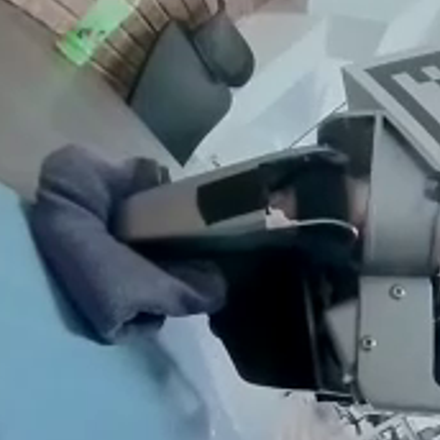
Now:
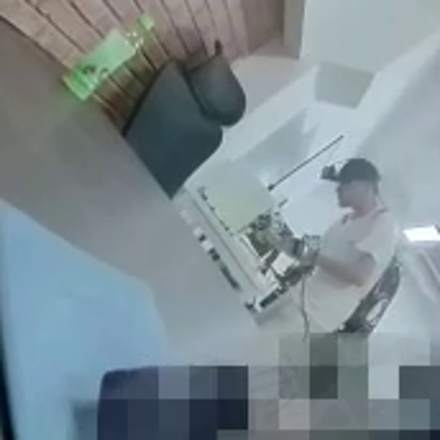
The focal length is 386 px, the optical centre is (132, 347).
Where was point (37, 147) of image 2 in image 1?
[27, 115]
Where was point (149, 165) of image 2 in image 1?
[157, 132]
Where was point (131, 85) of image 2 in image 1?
[131, 50]
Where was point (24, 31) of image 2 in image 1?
[12, 1]
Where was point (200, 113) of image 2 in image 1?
[206, 75]
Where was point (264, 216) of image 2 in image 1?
hidden
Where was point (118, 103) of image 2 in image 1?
[119, 69]
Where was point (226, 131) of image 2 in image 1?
[235, 93]
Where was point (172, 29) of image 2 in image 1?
out of view
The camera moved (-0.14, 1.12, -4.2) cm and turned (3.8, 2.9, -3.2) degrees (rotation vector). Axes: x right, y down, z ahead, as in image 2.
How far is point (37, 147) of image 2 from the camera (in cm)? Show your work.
Same point in image 1: (27, 115)
Lens distortion: too large to triangulate
Depth by eye: about 34.7 cm
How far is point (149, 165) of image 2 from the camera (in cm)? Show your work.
Same point in image 1: (157, 132)
Lens distortion: too large to triangulate
Depth by eye: about 118.5 cm
